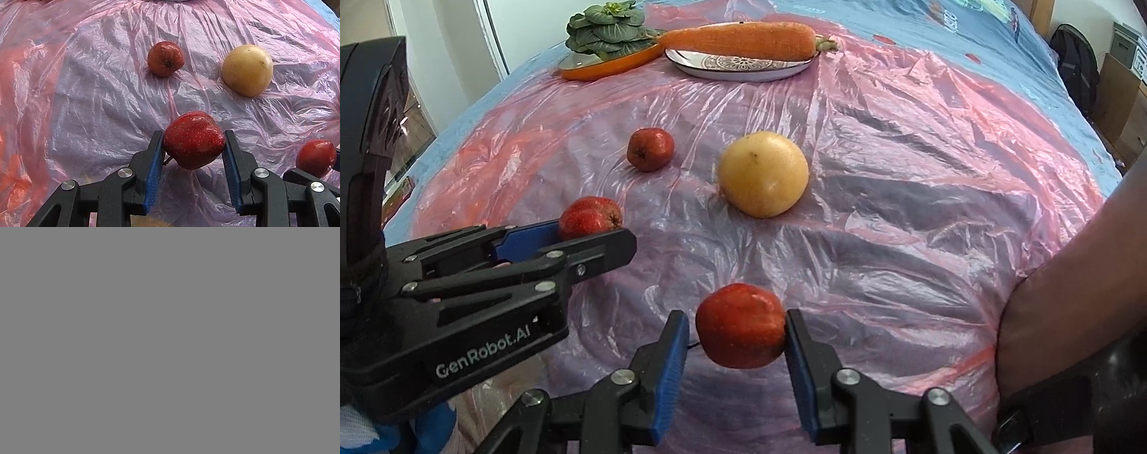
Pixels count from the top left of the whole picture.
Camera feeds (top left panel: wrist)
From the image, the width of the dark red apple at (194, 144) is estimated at 3cm.
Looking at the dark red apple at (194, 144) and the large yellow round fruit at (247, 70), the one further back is the large yellow round fruit.
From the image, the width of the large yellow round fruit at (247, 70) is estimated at 5cm.
